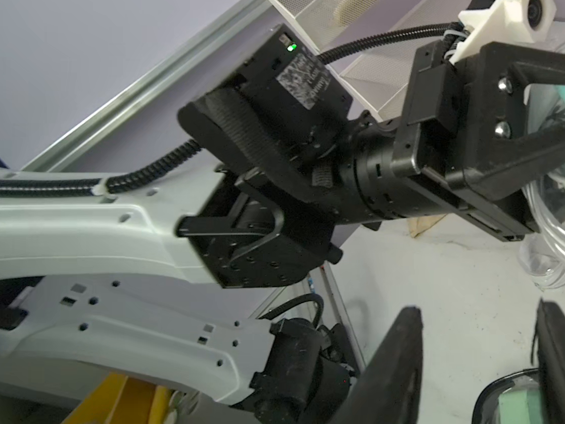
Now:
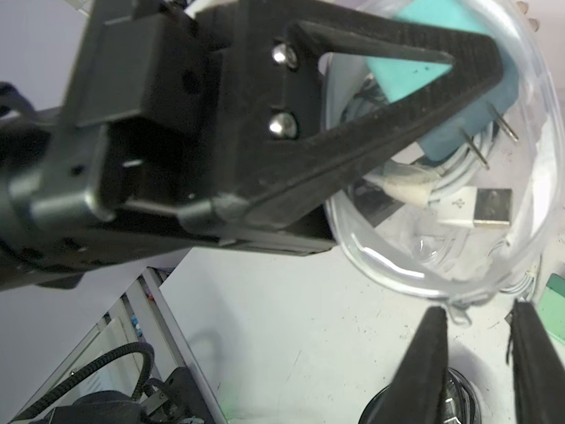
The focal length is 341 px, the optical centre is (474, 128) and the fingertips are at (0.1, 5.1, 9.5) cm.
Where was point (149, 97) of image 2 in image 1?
[439, 109]
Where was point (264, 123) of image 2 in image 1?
[492, 127]
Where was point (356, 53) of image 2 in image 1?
[550, 83]
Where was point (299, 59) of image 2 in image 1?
[513, 87]
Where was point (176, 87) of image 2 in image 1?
[448, 105]
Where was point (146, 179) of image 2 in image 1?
[432, 157]
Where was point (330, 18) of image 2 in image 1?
[535, 58]
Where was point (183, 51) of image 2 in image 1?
[451, 84]
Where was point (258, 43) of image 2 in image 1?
[490, 78]
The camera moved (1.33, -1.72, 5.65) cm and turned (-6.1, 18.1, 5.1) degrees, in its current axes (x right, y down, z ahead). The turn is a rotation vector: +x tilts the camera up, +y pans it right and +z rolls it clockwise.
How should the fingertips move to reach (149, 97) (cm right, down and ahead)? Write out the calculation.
Match in image 1: (439, 109)
Lens distortion: small
Corrected for the turn = (439, 109) rotated by (6.1, -18.1, -5.1) degrees = (318, 77)
Shift in x = 318 - 149 = 169 px
Pixels from centre = 318 - 474 = -156 px
Depth = (focal length * move right - pixels from centre * move ahead) / shift = (341 * 1.33 - (-156) * 5.65) / 169 = (453.53 - (-881.4)) / 169 = 1334.93 / 169 = 7.9 cm
Right of the camera = (x - centre x) * depth / focal length = (149 - 474) * 7.9 / 341 = -7.5 cm
Down from the camera = (y - centre y) * depth / focal length = (97 - 128) * 7.9 / 341 = -0.7 cm
Offset = (right, down, depth) - fingertips = (-7.5, -0.7, 7.9) - (0.1, 5.1, 9.5) = (-7.6, -5.8, -1.6) cm
Between the fingers? no
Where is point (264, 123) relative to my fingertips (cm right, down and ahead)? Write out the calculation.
Match in image 1: (492, 127)
Lens distortion: small
Corrected for the turn = (492, 127) rotated by (6.1, -18.1, -5.1) degrees = (380, 93)
Shift in x = 380 - 264 = 116 px
Pixels from centre = 380 - 474 = -94 px
Depth = (focal length * move right - pixels from centre * move ahead) / shift = (341 * 1.33 - (-94) * 5.65) / 116 = (453.53 - (-531.1)) / 116 = 984.63 / 116 = 8.5 cm
Right of the camera = (x - centre x) * depth / focal length = (264 - 474) * 8.5 / 341 = -5.2 cm
Down from the camera = (y - centre y) * depth / focal length = (123 - 128) * 8.5 / 341 = -0.1 cm
Offset = (right, down, depth) - fingertips = (-5.2, -0.1, 8.5) - (0.1, 5.1, 9.5) = (-5.3, -5.2, -1.0) cm
Between the fingers? no
